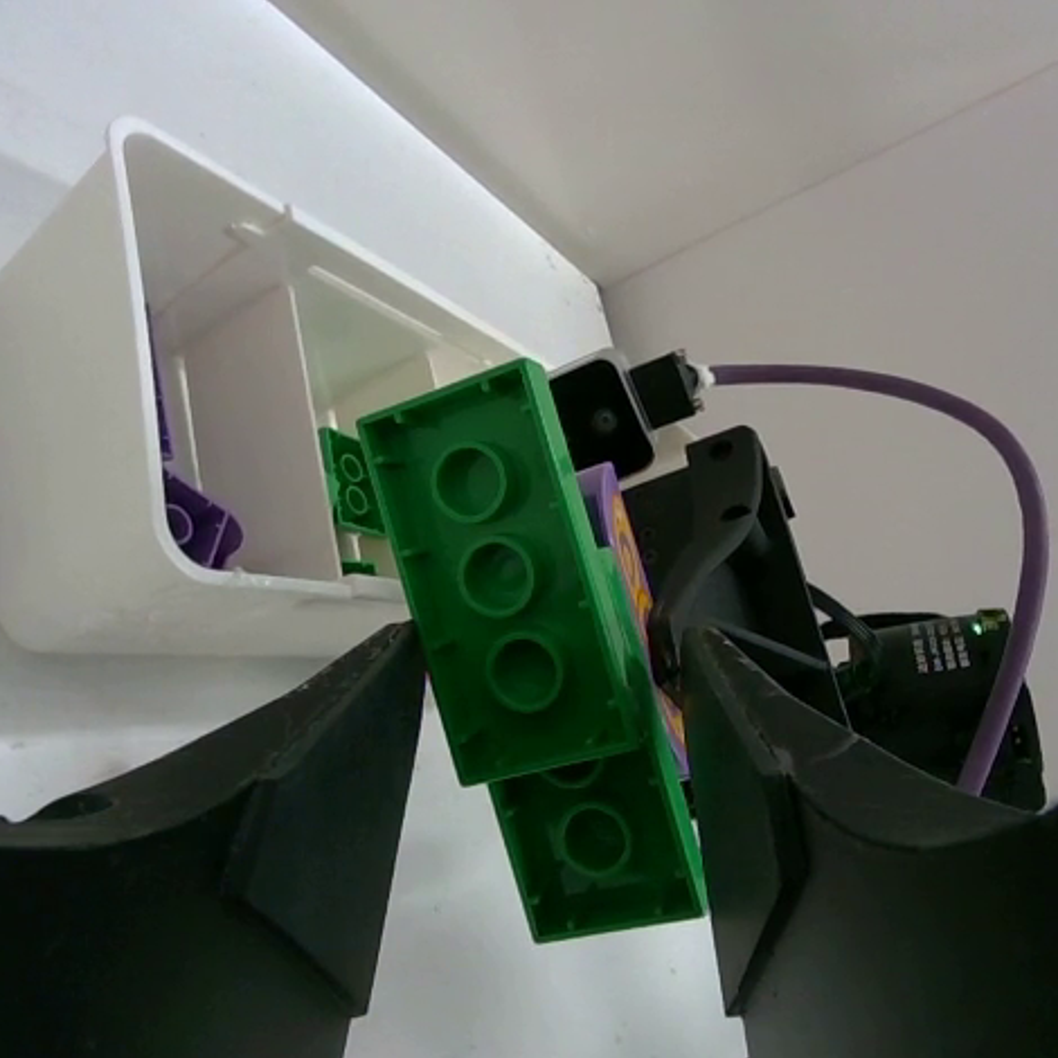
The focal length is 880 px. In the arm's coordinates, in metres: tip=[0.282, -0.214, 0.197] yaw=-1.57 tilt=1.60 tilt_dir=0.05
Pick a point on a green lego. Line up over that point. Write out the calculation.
Green lego: pixel (516, 593)
Going straight down, the gripper lands at: (564, 644)
Gap right in the picture ~ -0.013 m
Gap up in the picture ~ 0.002 m
Picture right, in the arm's axes = (cos(yaw), sin(yaw)) = (cos(-1.57), sin(-1.57)) = (0.001, -1.000)
Picture up, in the arm's axes = (-sin(yaw), cos(yaw)) = (1.000, 0.001)
Move = gap right * picture right + gap up * picture up = -0.013 * (0.001, -1.000) + 0.002 * (1.000, 0.001) = (0.002, 0.013) m
New position = tip + move = (0.282, -0.214) + (0.002, 0.013) = (0.284, -0.201) m
Length of the move = sqrt(0.002**2 + 0.013**2) = 0.013 m
Lined up to begin with (within 0.02 m)? 0.013 < 0.02, so yes
